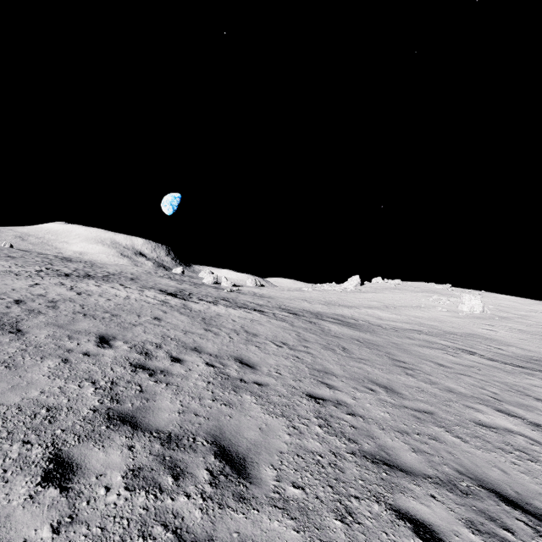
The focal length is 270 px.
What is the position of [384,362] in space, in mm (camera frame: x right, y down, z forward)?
(4538, 3661, 10797)

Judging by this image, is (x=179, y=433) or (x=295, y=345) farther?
(x=295, y=345)

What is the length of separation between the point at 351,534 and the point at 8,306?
38.4 feet

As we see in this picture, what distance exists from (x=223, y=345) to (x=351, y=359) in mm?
4972

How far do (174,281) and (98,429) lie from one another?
42438 mm

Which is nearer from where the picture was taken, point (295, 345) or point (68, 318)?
point (68, 318)

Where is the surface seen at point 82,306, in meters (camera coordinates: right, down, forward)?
(-7.94, 1.48, 11.42)

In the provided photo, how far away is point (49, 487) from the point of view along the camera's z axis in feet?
9.04

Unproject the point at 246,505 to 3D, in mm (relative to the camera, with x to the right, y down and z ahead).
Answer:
(-277, 2592, 3000)

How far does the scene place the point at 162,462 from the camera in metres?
3.40

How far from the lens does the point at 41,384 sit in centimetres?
465

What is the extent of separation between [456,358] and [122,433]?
15554 millimetres

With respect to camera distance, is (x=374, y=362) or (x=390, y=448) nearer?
(x=390, y=448)

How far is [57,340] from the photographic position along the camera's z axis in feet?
22.6

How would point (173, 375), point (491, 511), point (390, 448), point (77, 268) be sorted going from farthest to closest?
1. point (77, 268)
2. point (173, 375)
3. point (390, 448)
4. point (491, 511)

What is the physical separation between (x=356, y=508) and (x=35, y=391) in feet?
16.6

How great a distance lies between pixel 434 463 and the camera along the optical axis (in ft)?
14.8

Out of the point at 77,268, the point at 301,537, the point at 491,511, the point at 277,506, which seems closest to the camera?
the point at 301,537

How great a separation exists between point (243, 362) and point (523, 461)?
6323mm

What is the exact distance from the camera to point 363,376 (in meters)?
8.66

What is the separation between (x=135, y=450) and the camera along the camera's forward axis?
139 inches

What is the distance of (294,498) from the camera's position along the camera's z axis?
10.6 feet

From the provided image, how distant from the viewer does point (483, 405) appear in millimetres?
7840
